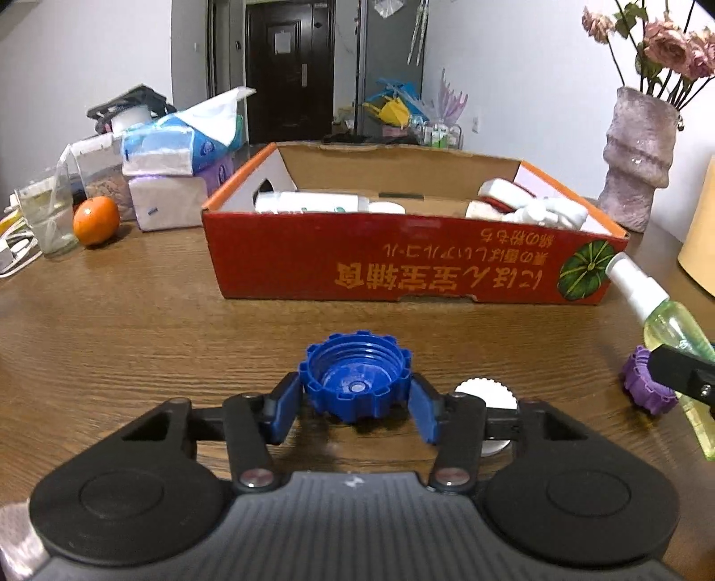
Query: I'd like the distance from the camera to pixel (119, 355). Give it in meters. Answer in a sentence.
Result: Looking through the camera, pixel (119, 355) is about 0.18 metres away.
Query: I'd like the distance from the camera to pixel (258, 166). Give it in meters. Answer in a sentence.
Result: Looking through the camera, pixel (258, 166) is about 0.30 metres away.
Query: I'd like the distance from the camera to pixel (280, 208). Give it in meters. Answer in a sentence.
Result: Looking through the camera, pixel (280, 208) is about 0.22 metres away.
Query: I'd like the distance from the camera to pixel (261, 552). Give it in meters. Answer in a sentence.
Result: Looking through the camera, pixel (261, 552) is about 0.04 metres away.
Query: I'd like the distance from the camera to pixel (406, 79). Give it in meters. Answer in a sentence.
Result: Looking through the camera, pixel (406, 79) is about 2.39 metres away.
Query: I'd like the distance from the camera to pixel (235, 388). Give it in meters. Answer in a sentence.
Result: Looking through the camera, pixel (235, 388) is about 0.17 metres away.
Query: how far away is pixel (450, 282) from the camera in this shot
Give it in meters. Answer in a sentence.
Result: Relative to the camera, pixel (450, 282) sits at a depth of 0.23 metres.
